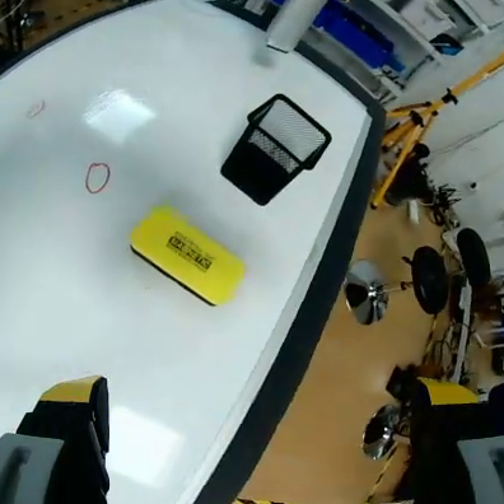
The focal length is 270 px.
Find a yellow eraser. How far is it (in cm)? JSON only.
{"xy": [172, 245], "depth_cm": 23.6}
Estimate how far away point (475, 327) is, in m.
2.053
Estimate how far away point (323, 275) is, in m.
0.344
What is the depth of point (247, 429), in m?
0.255
